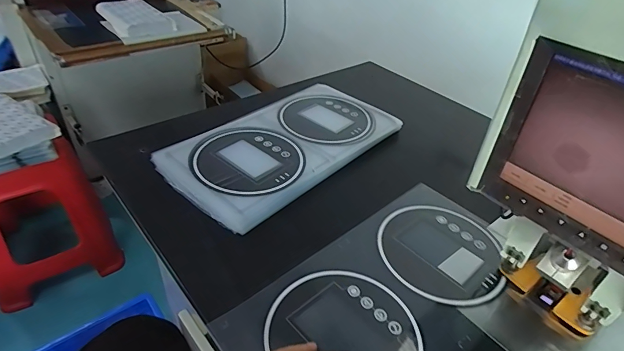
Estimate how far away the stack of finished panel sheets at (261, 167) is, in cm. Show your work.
Edge pixels: (188, 200), (392, 115)
True size ≈ 37.6 cm
Size in the image = √((392 - 188)² + (200 - 115)²) = 221 px
Focal length ≈ 400 px
Depth = focal length · true size / size in the image = 400 · 37.6 / 221 = 68.1 cm
